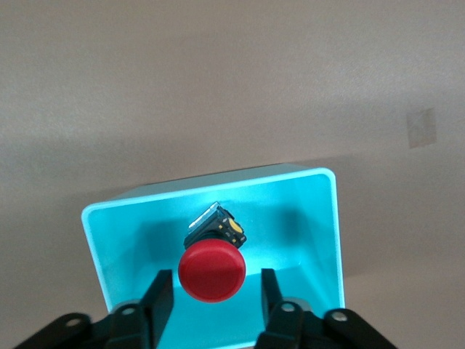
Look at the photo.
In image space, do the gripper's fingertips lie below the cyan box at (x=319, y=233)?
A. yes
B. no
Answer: A
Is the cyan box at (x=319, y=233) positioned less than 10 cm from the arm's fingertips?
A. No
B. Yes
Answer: B
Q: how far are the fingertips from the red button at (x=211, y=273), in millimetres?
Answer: 12 mm
